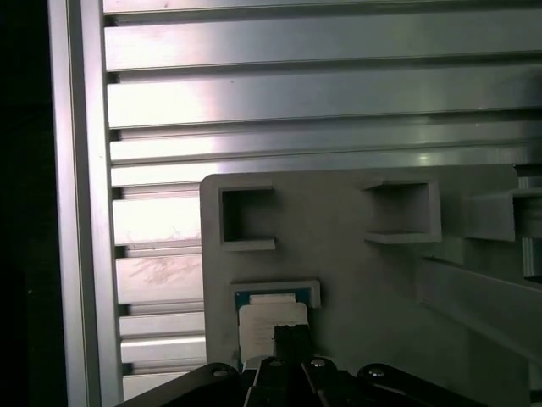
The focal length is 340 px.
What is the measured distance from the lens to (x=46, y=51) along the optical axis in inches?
41.00

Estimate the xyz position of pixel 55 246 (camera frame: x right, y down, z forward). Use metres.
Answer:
(-0.676, 0.121, 1.048)

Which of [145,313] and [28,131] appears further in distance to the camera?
[28,131]

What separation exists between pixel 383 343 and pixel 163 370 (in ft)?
0.491

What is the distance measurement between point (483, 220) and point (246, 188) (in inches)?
5.90

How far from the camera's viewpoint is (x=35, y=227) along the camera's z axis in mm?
1048

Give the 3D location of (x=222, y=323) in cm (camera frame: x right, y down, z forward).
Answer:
(-3.1, 7.6, 22.1)

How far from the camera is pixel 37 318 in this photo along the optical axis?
1046 millimetres

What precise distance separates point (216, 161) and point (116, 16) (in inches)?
4.85

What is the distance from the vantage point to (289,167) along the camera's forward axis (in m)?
0.231

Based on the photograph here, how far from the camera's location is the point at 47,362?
1042 millimetres

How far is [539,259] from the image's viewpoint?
234 mm

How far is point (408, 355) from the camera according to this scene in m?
0.224

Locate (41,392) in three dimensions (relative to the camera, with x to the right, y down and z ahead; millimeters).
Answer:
(-715, 575, 1037)

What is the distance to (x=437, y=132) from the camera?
23.3cm

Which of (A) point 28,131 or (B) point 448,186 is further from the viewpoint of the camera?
(A) point 28,131

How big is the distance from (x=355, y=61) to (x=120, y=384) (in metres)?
0.274

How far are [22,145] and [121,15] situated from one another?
1.056 metres

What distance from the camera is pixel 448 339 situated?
225 millimetres

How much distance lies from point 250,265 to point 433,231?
4.46 inches

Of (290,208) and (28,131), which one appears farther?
(28,131)
